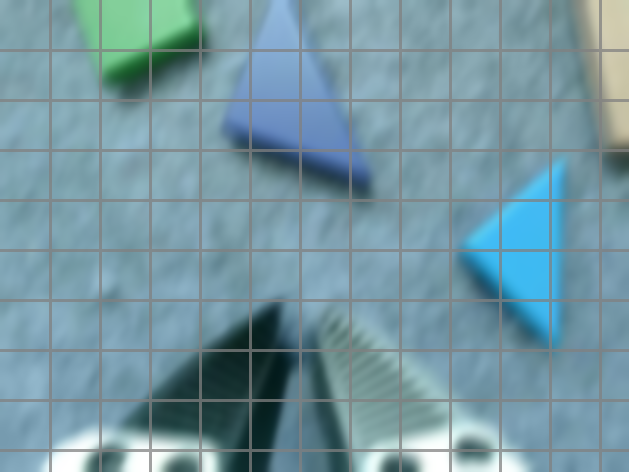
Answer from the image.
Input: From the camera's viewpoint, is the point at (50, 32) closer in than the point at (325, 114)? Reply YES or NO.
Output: NO
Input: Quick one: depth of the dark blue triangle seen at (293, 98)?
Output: ~5.2 inches
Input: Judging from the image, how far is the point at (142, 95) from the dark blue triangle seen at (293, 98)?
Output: ~2.1 inches
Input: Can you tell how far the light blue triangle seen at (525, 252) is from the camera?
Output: ~4.6 inches
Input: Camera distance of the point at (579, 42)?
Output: ~5.0 inches
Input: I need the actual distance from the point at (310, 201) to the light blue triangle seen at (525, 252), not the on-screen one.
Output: ~2.3 inches
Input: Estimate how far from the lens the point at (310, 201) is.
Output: ~5.4 inches
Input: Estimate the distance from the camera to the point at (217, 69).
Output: ~5.7 inches
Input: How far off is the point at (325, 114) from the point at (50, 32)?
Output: ~4.0 inches
